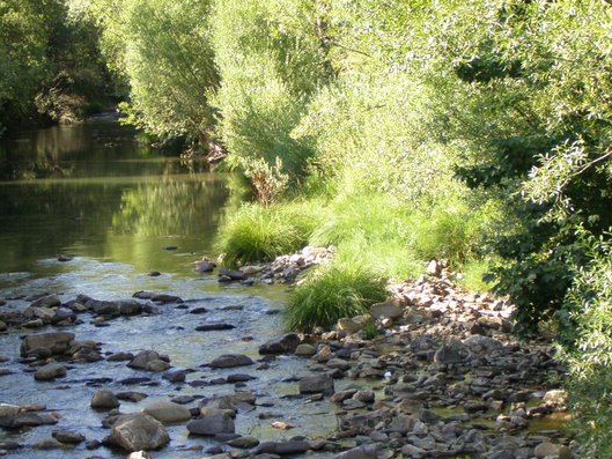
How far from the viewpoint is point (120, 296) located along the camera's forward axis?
19602 millimetres

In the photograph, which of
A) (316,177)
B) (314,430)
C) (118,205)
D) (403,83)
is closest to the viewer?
(314,430)

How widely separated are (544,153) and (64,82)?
2149 inches

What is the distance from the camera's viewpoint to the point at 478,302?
17.2m

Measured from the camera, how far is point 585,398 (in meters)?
8.55

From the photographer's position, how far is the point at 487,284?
16979 mm

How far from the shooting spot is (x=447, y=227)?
64.0 feet

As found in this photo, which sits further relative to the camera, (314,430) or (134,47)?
(134,47)

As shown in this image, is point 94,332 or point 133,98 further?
point 133,98

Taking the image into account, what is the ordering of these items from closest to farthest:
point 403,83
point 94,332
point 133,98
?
point 403,83 < point 94,332 < point 133,98

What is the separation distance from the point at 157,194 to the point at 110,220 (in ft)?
17.6

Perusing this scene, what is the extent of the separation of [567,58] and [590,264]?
1.91 m

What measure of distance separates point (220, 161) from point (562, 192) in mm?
30940

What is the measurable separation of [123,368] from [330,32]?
37.3 feet

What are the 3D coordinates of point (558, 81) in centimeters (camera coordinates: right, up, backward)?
(250, 147, -1094)

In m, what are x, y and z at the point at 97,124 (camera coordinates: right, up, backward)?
(-12.86, 6.50, -67.26)

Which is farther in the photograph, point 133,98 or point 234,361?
point 133,98

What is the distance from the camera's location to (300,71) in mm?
30175

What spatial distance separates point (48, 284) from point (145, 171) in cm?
2105

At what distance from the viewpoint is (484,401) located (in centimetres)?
1266

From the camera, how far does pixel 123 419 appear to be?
12.4m

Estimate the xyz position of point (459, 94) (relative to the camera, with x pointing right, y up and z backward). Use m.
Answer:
(1.86, 1.64, -13.33)

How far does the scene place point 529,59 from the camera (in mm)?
10392
